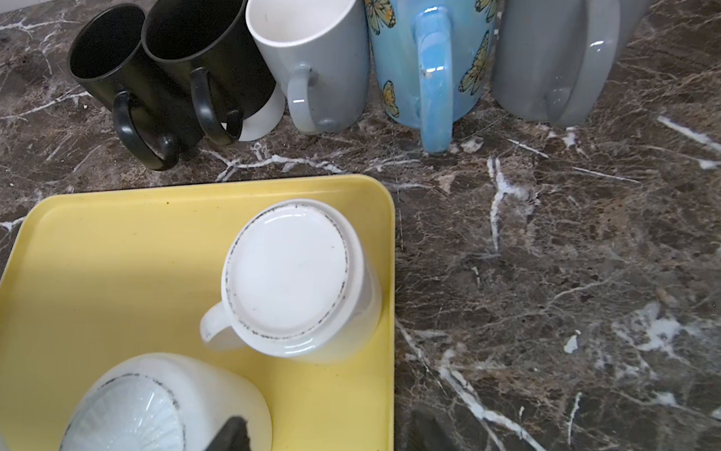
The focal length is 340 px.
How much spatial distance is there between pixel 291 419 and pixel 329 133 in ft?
0.725

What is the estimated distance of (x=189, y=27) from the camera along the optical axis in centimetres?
28.2

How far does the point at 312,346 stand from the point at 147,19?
270mm

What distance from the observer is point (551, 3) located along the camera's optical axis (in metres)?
0.201

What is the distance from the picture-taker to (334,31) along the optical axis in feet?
0.703

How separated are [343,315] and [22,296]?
1.152 feet

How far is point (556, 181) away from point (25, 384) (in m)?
0.460

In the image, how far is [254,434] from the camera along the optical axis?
0.197 metres

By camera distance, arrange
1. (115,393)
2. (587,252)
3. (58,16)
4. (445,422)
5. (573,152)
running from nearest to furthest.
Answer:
(115,393) < (445,422) < (587,252) < (573,152) < (58,16)

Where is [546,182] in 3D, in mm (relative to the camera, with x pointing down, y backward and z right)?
(-28, -259, 132)

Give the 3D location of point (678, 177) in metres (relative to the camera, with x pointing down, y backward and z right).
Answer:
(-0.029, -0.245, 0.207)

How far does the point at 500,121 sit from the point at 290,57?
0.170 meters

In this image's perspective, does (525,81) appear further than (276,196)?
No

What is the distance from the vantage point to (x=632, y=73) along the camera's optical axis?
0.280m

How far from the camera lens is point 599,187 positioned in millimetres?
252

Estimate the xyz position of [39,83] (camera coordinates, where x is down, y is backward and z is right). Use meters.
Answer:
(-0.184, -0.433, -0.444)

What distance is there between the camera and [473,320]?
0.760 ft

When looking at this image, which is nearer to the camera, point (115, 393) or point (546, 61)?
point (115, 393)

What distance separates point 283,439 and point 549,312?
190 mm

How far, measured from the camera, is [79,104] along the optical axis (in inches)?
15.69

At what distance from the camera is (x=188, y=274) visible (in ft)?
0.914

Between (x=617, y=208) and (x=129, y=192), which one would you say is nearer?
(x=617, y=208)

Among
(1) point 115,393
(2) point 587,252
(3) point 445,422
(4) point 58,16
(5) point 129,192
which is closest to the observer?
(1) point 115,393
